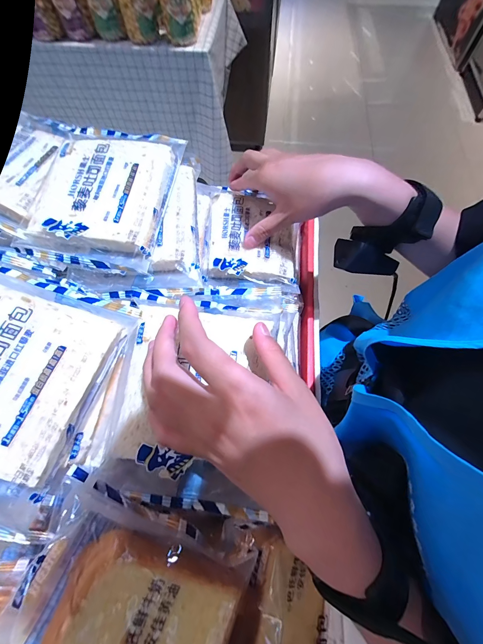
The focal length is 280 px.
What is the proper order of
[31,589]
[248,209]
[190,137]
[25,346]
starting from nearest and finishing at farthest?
[31,589], [25,346], [248,209], [190,137]

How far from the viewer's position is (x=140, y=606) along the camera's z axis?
0.428 ft

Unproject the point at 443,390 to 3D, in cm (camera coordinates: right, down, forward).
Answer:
(11.4, 3.9, 15.8)

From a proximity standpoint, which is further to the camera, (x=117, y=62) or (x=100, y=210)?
(x=117, y=62)

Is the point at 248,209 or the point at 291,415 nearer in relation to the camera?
the point at 291,415

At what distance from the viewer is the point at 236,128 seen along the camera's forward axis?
1.64 meters

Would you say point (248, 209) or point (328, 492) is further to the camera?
point (248, 209)

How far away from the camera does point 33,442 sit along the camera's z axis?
0.16 meters

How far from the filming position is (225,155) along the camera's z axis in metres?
1.30

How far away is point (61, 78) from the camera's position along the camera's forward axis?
110.6 cm

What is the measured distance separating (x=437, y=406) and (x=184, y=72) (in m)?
1.38

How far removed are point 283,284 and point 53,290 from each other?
0.20m

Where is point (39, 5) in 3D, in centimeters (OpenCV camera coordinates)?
(-71.6, -112.1, 99.4)

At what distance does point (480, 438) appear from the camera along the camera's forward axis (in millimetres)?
143

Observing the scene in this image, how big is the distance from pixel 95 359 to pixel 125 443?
5.8 cm

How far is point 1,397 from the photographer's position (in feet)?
0.54

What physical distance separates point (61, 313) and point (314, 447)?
0.589 ft

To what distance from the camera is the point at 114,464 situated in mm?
180

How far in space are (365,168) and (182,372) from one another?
220mm

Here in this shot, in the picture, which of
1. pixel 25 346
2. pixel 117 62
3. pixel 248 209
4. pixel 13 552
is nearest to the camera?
pixel 13 552

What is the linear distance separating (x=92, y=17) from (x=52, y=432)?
1502mm

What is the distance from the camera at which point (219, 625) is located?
13.9 centimetres

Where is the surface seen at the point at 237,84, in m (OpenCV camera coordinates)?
(-0.020, -1.221, 1.440)
